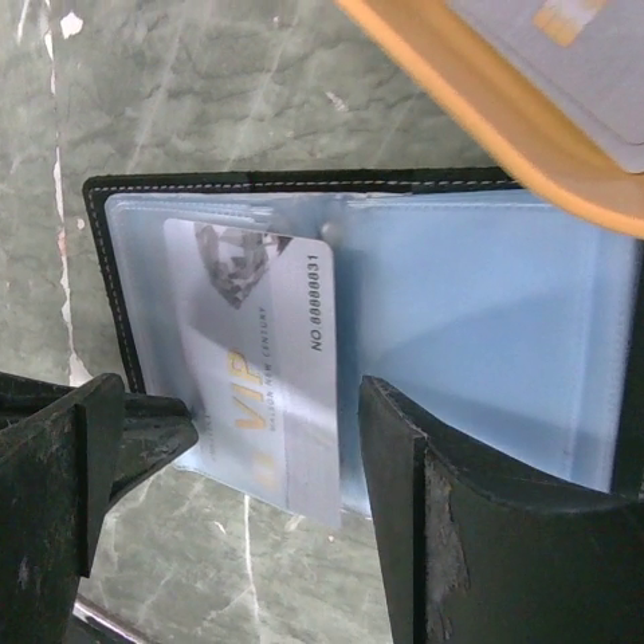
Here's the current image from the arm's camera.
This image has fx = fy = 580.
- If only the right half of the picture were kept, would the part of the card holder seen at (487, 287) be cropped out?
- No
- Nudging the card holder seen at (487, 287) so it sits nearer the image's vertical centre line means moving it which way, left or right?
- Left
